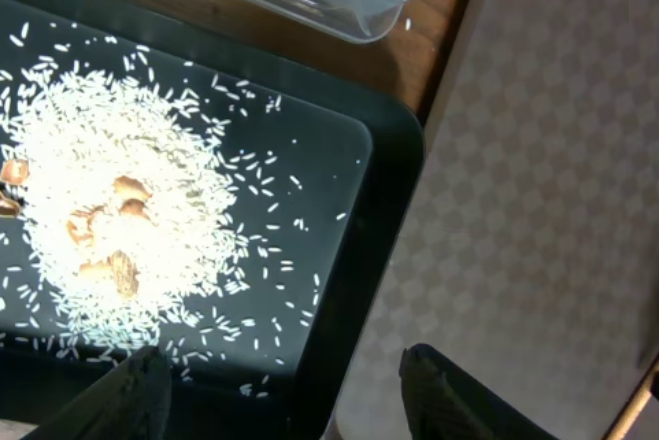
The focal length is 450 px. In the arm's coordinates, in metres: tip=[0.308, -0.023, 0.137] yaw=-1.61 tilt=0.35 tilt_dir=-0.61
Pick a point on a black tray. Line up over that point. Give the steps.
Black tray: pixel (343, 133)
Spot straight below the gripper: (227, 230)
Error right in the picture ~ 0.061 m
Error up in the picture ~ 0.050 m
Picture right, in the arm's axes = (cos(yaw), sin(yaw)) = (cos(-1.61), sin(-1.61)) = (-0.039, -0.999)
Picture up, in the arm's axes = (-sin(yaw), cos(yaw)) = (0.999, -0.039)
Move = error right * picture right + error up * picture up = 0.061 * (-0.039, -0.999) + 0.050 * (0.999, -0.039) = (0.048, -0.063) m
Goal = tip + move = (0.308, -0.023) + (0.048, -0.063) = (0.356, -0.086) m
Length of the move = sqrt(0.048**2 + (-0.063)**2) = 0.079 m
Lined up already (within 0.02 m)? 0.079 >= 0.02, so no
